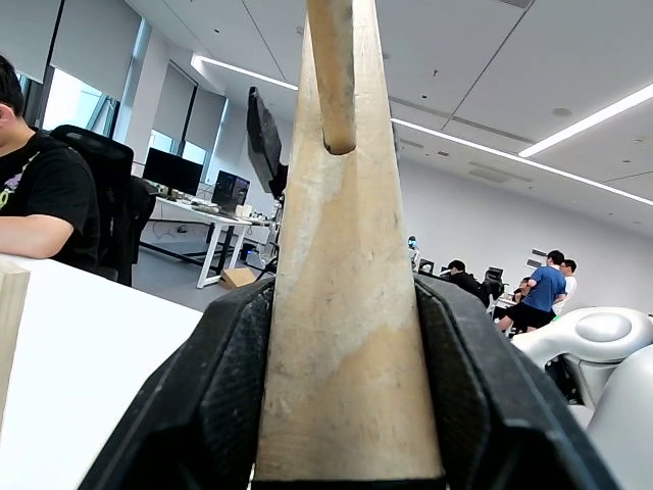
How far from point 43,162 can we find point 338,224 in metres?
1.156

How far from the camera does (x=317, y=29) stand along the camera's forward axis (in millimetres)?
71

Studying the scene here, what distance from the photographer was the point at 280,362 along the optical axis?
0.071 meters

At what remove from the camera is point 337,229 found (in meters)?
0.083

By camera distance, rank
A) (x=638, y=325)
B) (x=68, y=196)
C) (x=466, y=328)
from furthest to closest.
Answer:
(x=68, y=196), (x=638, y=325), (x=466, y=328)

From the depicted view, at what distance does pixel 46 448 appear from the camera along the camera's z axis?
0.319m

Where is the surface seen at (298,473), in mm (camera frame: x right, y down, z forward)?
(-8, 42, 63)

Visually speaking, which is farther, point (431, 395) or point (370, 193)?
point (370, 193)

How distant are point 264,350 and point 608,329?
29.2 centimetres

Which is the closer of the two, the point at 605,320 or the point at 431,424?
the point at 431,424

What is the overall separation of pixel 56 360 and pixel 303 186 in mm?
563

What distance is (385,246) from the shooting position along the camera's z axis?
0.081 metres

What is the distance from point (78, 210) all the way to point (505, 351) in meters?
1.122

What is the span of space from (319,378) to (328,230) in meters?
0.038

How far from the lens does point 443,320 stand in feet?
0.210

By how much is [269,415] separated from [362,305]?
1.24 inches

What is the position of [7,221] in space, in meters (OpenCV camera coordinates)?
(-0.795, -0.106, 0.736)

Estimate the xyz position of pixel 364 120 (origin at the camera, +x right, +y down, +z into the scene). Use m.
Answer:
(0.009, -0.047, 0.101)

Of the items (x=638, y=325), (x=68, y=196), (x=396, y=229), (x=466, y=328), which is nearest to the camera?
(x=466, y=328)

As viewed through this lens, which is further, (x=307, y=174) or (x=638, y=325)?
(x=638, y=325)

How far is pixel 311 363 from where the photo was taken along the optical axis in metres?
0.069

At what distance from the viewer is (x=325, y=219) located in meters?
0.084

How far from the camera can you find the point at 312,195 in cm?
8.8
